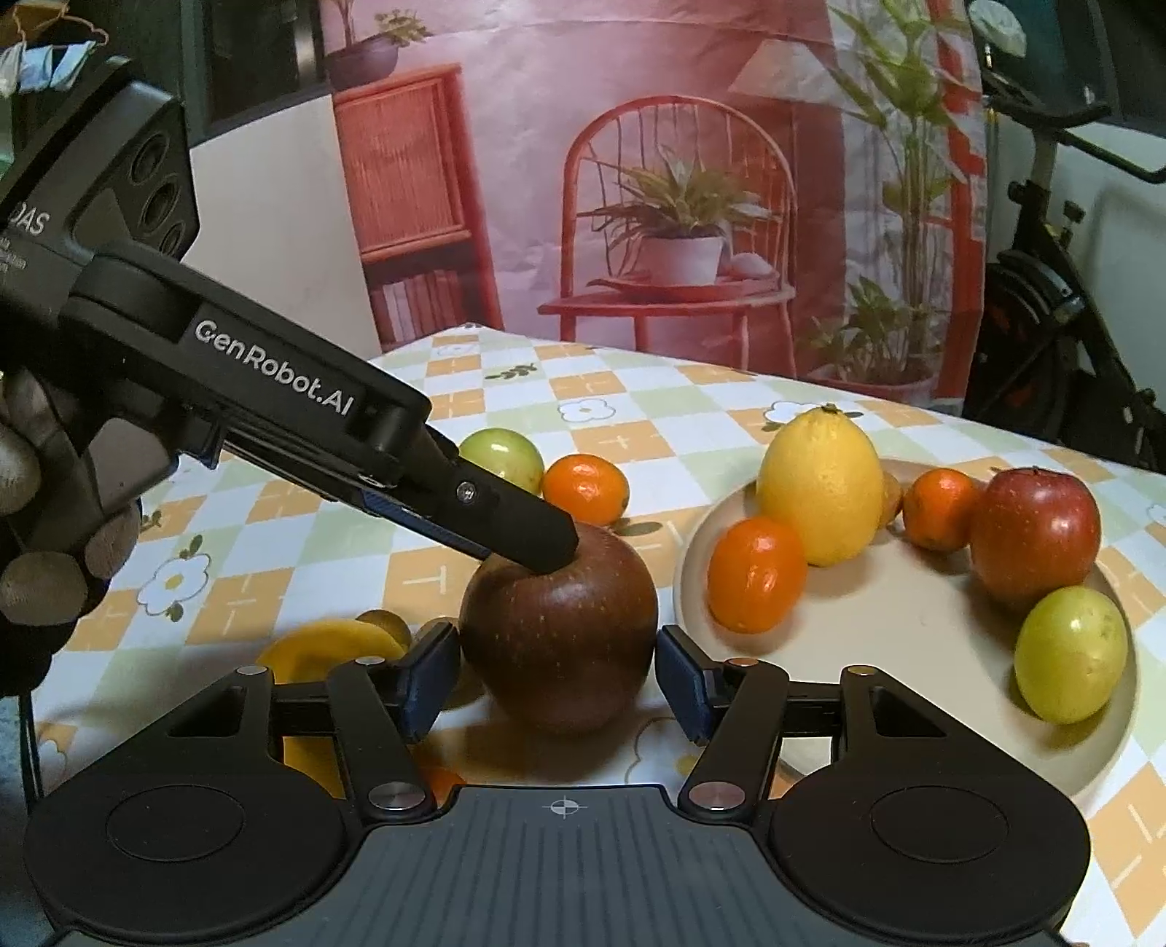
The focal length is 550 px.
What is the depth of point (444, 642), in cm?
12.0
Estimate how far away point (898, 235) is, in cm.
78.9
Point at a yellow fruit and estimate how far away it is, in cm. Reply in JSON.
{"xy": [820, 481], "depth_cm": 18.7}
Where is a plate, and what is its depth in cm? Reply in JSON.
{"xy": [901, 610], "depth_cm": 18.1}
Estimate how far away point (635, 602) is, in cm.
12.9
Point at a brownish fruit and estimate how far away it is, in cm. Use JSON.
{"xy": [560, 645], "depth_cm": 12.0}
